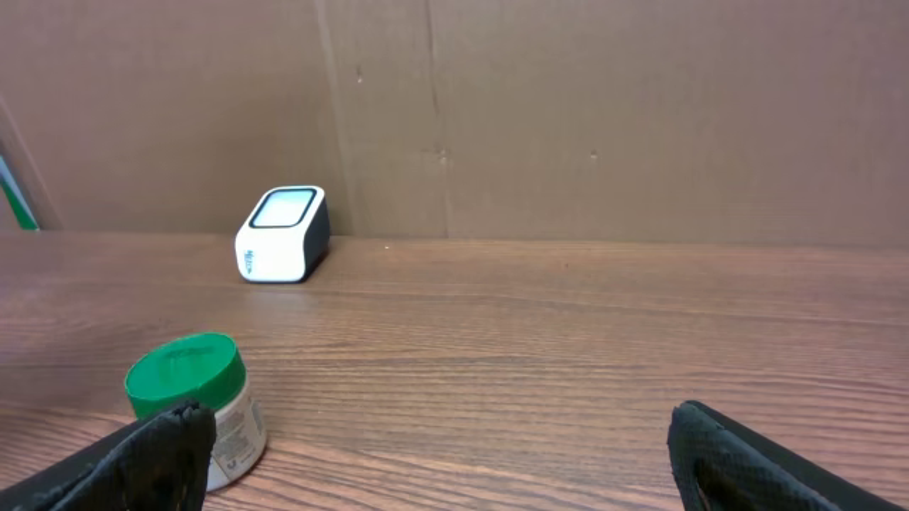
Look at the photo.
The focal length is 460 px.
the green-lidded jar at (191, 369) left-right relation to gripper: left
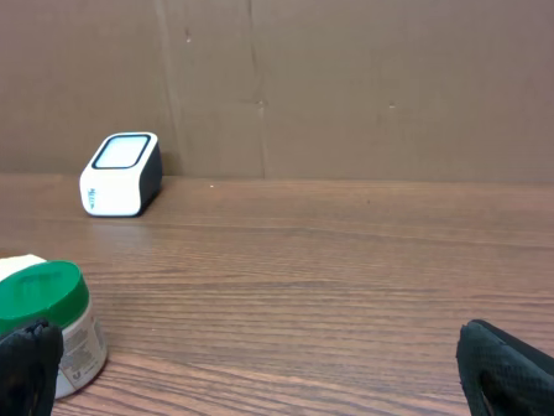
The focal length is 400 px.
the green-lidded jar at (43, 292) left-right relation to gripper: left
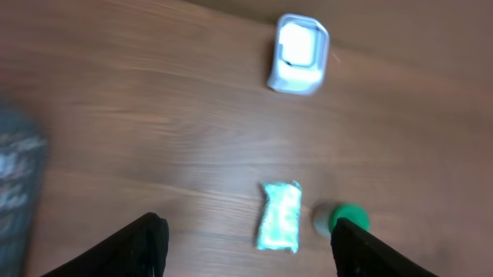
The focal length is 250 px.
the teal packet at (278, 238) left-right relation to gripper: right
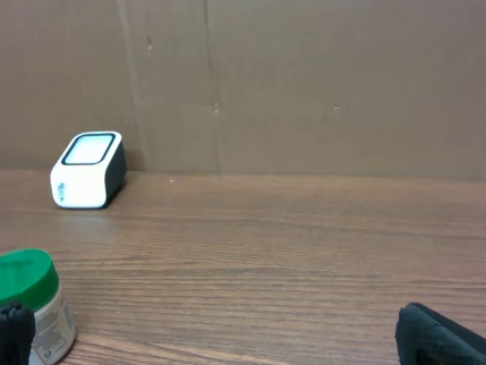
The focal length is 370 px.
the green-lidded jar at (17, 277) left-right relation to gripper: left
